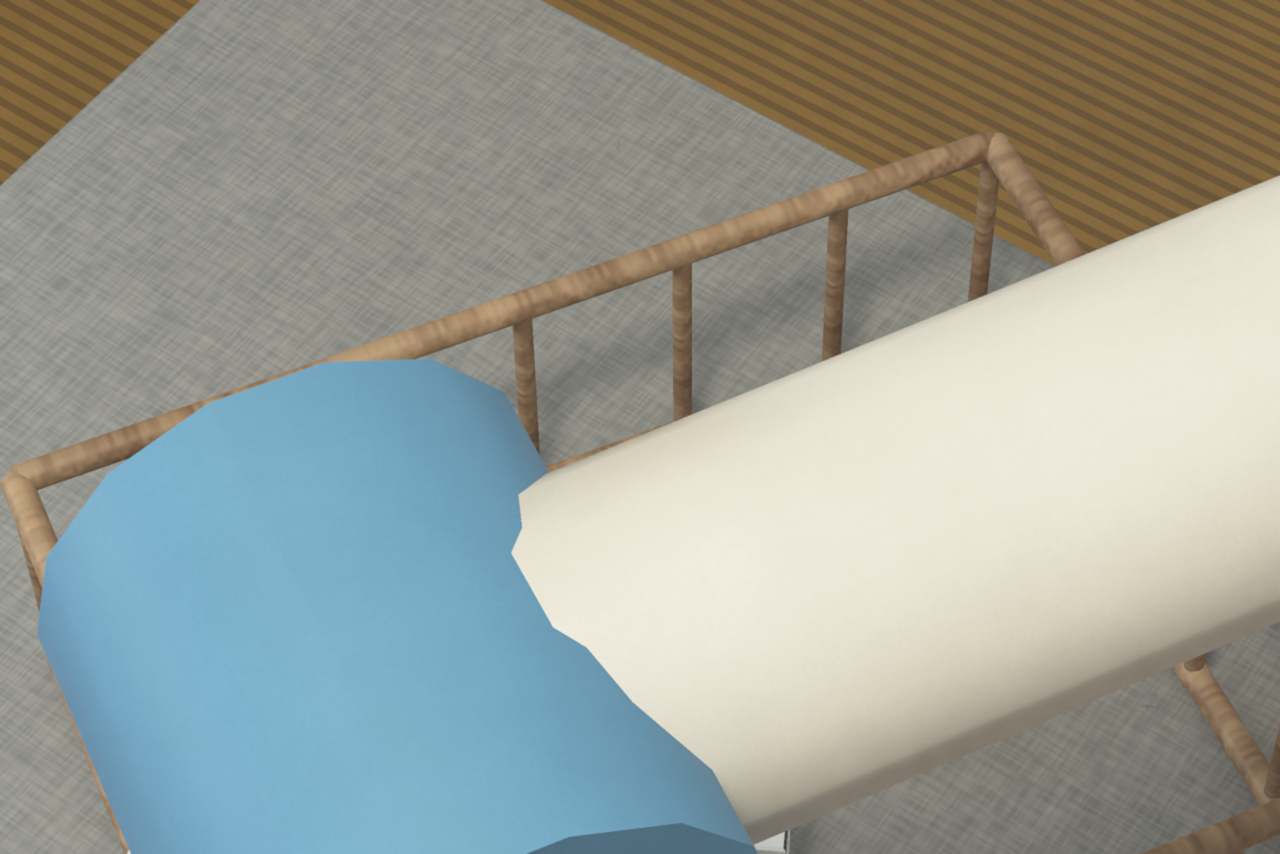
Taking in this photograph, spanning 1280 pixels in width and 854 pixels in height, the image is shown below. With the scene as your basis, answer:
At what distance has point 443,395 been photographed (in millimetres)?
590

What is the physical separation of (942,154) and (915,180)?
0.037ft

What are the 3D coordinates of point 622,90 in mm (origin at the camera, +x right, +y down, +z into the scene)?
(-6, -114, 1206)

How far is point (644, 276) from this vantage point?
103.5cm

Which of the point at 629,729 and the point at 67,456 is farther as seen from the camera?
the point at 67,456

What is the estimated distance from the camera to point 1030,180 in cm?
105.0

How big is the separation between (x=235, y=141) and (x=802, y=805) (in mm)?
654

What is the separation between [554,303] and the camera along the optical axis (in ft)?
3.370

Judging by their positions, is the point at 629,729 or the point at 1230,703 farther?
the point at 1230,703

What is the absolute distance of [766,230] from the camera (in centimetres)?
104.3

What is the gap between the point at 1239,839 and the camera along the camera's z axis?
916 mm

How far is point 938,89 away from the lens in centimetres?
239.2

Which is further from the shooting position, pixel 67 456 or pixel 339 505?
pixel 67 456

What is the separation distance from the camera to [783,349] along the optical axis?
1.138 metres

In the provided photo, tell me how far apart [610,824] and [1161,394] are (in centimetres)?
11.6

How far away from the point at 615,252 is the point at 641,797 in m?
0.632

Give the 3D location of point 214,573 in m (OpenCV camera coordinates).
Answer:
(-0.068, 0.023, 0.564)

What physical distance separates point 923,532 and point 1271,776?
477 mm

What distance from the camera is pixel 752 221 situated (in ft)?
3.417

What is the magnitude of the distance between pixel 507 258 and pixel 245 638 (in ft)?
2.008

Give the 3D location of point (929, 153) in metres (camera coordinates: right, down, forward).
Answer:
(0.086, -0.081, 1.056)
